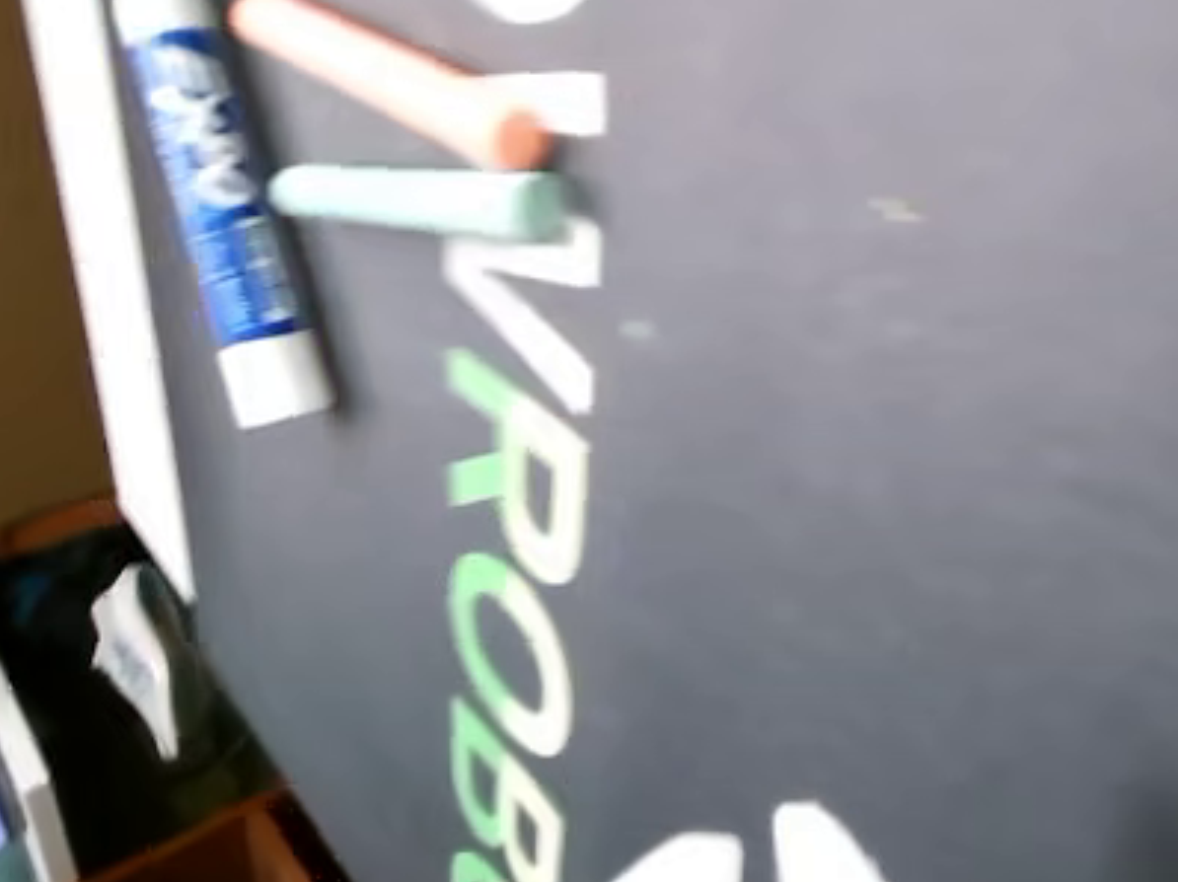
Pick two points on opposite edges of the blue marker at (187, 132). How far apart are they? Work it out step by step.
Physical size ≈ 1.8 cm
Opposite edges: (156, 141), (238, 118)
Apparent size = sqrt((238 - 156)^2 + (141 - 118)^2) = 85 px
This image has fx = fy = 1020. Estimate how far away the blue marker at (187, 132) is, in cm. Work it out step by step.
Depth = focal length * physical size / apparent size = 1020 * 1.8 / 85 = 21.6 cm
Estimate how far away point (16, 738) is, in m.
1.368
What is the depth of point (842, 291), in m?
0.111
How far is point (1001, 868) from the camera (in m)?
0.114
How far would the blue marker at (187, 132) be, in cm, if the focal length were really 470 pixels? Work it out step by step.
Depth = focal length * physical size / apparent size = 470 * 1.8 / 85 = 10.0 cm
